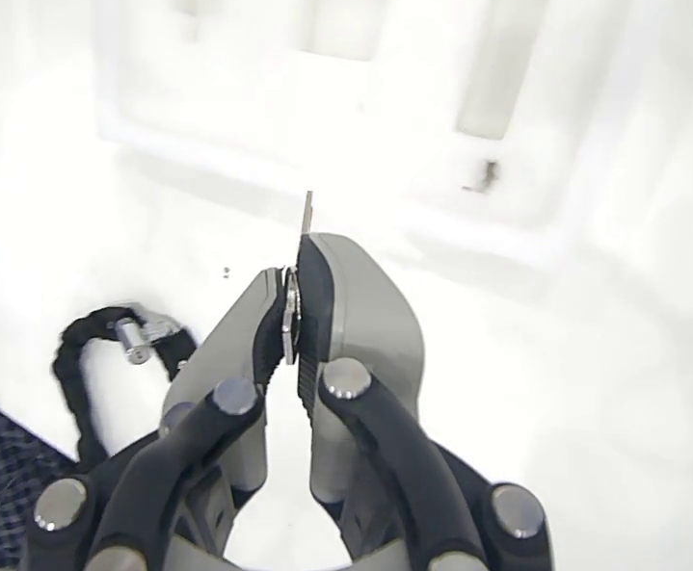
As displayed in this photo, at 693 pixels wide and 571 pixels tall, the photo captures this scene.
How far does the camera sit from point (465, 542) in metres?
0.065

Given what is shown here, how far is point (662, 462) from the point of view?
0.886 ft

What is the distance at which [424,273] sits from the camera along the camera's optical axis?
29.0 cm

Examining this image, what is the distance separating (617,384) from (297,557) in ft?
0.991

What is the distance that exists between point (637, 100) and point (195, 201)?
0.280 meters

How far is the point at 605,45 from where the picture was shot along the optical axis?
19.4 cm

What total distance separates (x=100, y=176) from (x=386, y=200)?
25.6 cm

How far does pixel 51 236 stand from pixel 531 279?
1.330 feet

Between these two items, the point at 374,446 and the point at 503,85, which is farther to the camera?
the point at 503,85

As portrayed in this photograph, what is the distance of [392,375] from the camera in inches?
3.69

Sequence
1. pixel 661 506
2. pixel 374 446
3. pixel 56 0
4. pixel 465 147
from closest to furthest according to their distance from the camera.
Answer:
1. pixel 374 446
2. pixel 465 147
3. pixel 661 506
4. pixel 56 0

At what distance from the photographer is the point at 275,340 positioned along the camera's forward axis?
0.108m

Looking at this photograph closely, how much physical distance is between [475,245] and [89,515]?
24.1cm

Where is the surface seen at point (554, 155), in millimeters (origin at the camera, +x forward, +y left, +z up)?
(214, -95, 60)

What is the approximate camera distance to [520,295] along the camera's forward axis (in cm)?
27.3

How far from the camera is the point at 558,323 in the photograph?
26.9cm

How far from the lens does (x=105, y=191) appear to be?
36.4 centimetres

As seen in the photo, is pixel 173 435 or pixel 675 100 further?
pixel 675 100

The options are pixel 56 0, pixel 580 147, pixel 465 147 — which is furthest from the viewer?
pixel 56 0

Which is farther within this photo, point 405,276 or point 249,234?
point 249,234

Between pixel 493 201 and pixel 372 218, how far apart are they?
83mm

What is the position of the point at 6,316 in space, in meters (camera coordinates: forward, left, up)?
(0.466, 0.370, -0.034)

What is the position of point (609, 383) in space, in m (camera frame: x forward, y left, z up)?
(0.269, -0.147, -0.055)
